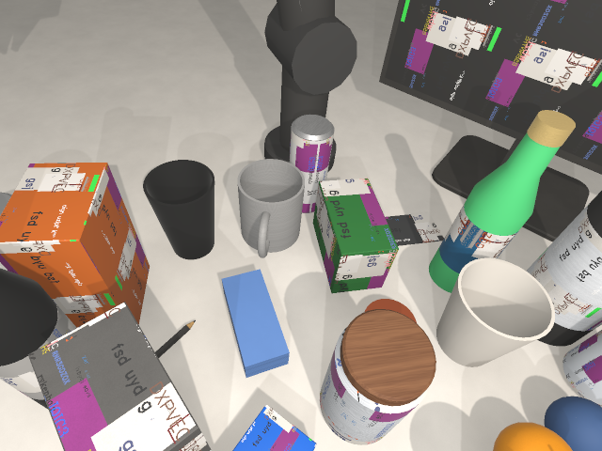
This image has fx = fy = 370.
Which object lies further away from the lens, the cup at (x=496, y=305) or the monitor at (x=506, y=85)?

the monitor

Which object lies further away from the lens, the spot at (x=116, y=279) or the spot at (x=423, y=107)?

the spot at (x=423, y=107)

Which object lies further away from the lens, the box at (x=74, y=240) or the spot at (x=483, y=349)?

the spot at (x=483, y=349)

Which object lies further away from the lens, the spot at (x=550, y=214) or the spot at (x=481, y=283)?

the spot at (x=550, y=214)

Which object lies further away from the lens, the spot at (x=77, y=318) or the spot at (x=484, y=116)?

the spot at (x=484, y=116)

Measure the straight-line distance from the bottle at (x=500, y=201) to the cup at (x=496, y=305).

12.5 cm

